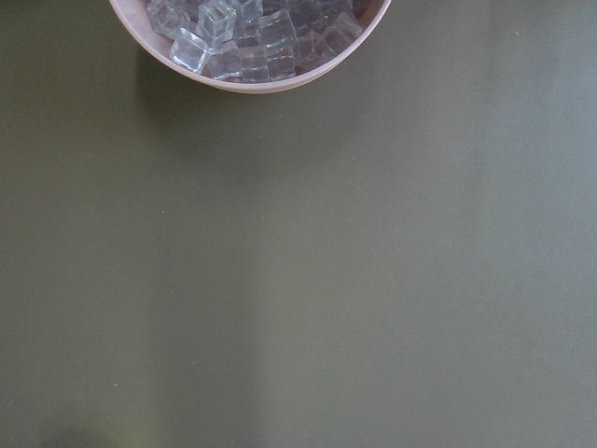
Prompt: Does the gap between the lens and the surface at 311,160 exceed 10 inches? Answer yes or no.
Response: yes

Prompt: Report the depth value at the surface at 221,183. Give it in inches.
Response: 14.5

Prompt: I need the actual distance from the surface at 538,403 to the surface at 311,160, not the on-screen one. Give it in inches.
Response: 11.3

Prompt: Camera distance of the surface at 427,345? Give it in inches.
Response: 14.6

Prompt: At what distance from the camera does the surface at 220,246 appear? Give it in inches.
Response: 14.6

